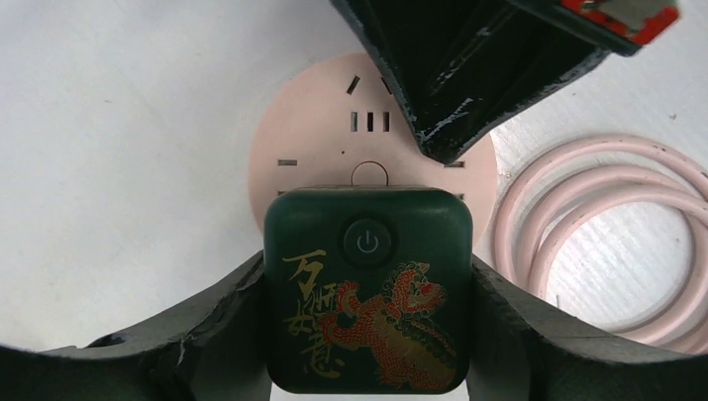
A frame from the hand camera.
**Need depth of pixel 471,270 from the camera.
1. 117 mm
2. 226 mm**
1

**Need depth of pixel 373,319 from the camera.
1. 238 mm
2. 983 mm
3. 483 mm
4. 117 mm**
4

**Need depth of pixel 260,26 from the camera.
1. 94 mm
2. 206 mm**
2

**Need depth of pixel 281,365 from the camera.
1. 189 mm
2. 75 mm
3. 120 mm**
3

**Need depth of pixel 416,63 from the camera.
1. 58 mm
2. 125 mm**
2

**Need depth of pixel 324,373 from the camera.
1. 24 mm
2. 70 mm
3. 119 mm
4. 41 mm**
3

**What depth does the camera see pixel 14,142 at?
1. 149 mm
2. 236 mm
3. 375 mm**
2

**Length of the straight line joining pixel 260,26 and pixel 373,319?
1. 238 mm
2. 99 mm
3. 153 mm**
3

